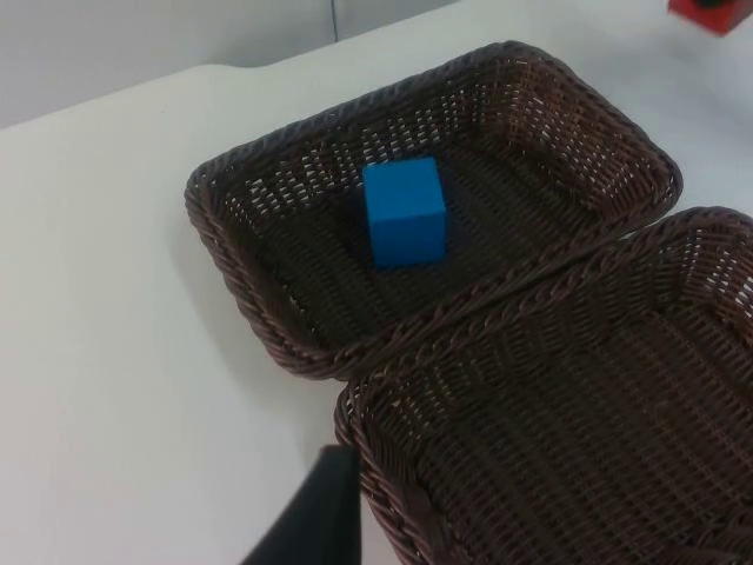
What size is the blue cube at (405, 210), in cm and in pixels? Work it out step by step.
True size ≈ 7.1 cm
Edge pixels: (399, 160), (413, 265)
Size in pixels = √((413 − 399)² + (265 − 160)²) = 106 px
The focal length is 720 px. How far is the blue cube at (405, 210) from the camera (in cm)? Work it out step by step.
Depth = focal length × true size / size in pixels = 720 × 7.1 / 106 = 48.2 cm
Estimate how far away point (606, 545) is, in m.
0.395
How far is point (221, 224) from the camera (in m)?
0.459
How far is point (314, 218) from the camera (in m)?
0.529
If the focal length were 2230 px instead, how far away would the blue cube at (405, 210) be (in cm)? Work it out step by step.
Depth = focal length × true size / size in pixels = 2230 × 7.1 / 106 = 149.4 cm
